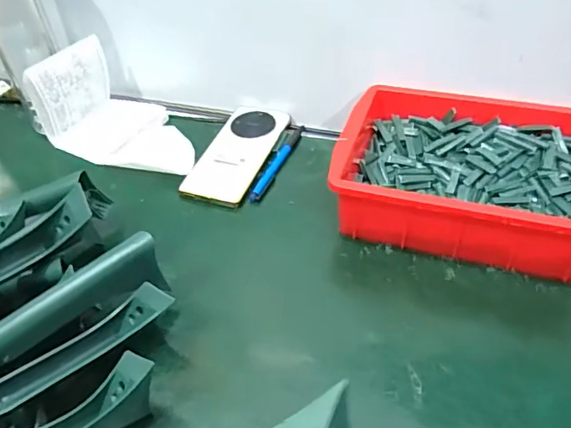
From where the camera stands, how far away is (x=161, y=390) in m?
0.392

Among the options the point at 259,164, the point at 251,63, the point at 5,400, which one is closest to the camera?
the point at 5,400

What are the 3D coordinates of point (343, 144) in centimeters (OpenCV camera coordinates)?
(5.6, -6.7, 48.5)

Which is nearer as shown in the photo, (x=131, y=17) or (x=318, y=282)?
(x=318, y=282)

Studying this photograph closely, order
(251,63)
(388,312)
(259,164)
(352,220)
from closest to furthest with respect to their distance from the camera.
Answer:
1. (388,312)
2. (352,220)
3. (259,164)
4. (251,63)

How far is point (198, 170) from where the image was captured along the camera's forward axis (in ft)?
1.872

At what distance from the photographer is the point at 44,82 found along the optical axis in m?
0.584

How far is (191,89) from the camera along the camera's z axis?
74.1 centimetres

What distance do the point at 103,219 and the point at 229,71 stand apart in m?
0.346

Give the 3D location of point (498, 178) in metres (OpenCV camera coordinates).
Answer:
(0.213, -0.036, 0.502)

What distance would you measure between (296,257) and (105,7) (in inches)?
16.29

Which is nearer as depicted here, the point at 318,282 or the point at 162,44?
the point at 318,282

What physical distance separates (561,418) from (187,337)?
0.296m

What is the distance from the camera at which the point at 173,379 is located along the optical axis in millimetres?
402

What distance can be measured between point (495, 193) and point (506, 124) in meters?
0.088

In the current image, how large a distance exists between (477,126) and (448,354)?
10.08 inches

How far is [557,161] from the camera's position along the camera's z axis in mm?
493

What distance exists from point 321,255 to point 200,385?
0.167 meters

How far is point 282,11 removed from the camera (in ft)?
2.464

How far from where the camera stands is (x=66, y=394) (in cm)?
37.6

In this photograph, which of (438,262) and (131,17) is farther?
(131,17)

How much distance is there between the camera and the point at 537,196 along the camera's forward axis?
0.487 metres

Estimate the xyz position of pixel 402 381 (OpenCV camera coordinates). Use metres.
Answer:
(0.089, 0.129, 0.385)
